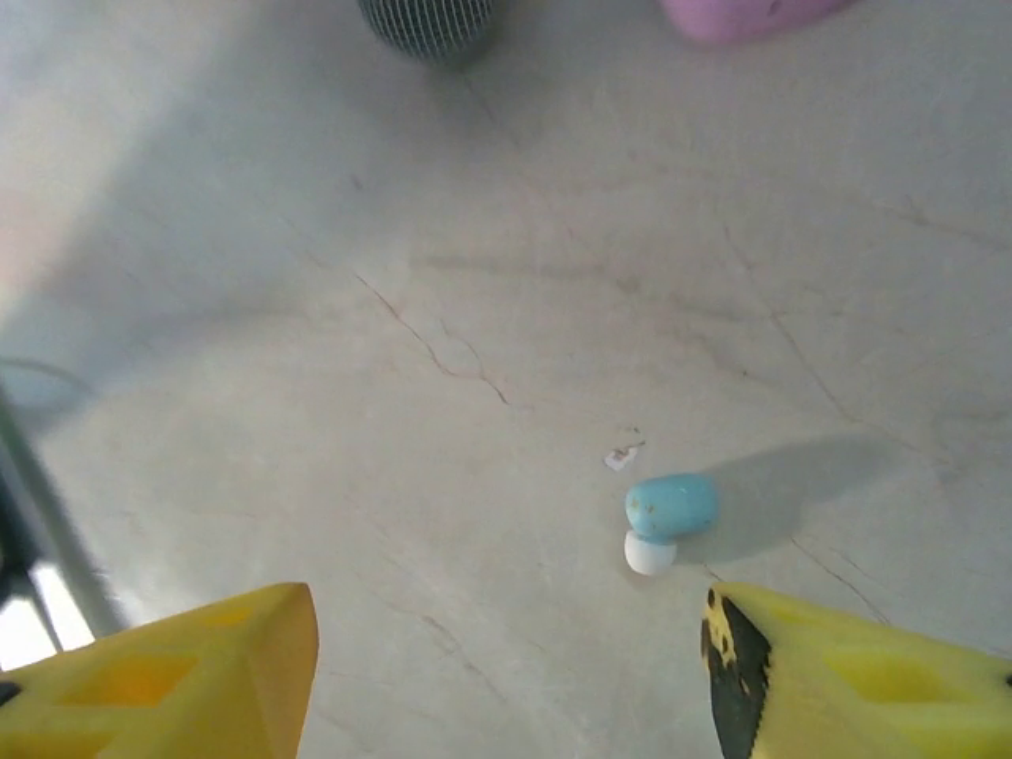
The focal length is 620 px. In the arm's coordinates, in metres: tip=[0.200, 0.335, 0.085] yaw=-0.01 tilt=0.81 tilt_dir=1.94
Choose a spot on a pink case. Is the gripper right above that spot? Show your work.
Pink case: pixel (704, 24)
Going straight down, the gripper lands at: (612, 592)
Offset right in the picture ≈ 0.039 m
Offset up in the picture ≈ 0.149 m
Picture right, in the arm's axes = (cos(yaw), sin(yaw)) = (cos(-0.01), sin(-0.01)) = (1.000, -0.010)
Picture up, in the arm's axes = (-sin(yaw), cos(yaw)) = (0.010, 1.000)
Move = offset right · picture right + offset up · picture up = 0.039 · (1.000, -0.010) + 0.149 · (0.010, 1.000) = (0.040, 0.149) m
New position = tip + move = (0.200, 0.335) + (0.040, 0.149) = (0.240, 0.484) m
Distance to move = √(0.040² + 0.149²) = 0.154 m
Lined up (within 0.02 m)? 0.154 ≥ 0.02, so no
